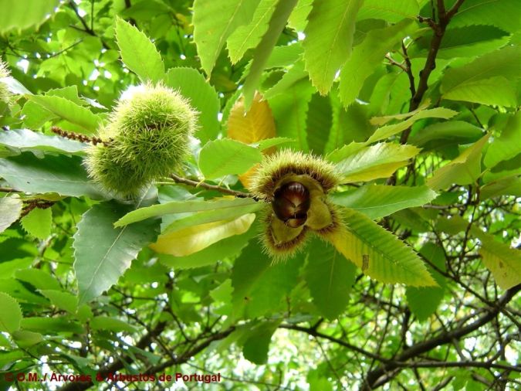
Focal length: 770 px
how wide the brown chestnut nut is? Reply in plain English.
About 0.9 inches across.
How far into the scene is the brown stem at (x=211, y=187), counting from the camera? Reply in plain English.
Estimated at 19.5 inches.
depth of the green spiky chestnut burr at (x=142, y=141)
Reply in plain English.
The green spiky chestnut burr at (x=142, y=141) sits about 18.1 inches away.
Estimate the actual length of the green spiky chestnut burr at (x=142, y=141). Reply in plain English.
My estimate is 2.8 inches.
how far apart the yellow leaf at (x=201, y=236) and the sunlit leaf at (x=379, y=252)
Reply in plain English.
I get 4.4 inches.
